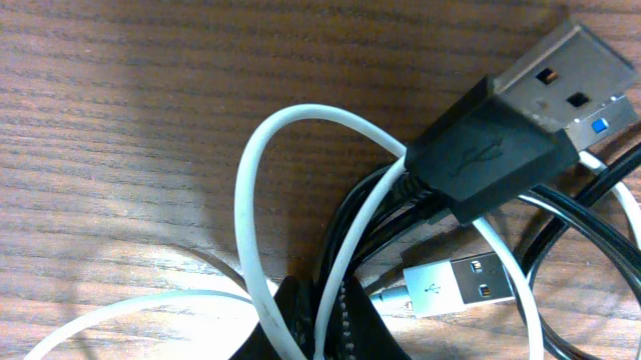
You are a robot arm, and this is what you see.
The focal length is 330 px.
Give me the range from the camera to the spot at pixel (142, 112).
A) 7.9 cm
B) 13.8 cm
A
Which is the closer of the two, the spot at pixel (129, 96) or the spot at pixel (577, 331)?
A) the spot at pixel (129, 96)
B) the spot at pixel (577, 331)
A
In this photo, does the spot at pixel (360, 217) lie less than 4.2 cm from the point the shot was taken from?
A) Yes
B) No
B
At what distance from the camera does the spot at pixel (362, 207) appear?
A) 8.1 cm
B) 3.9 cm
A
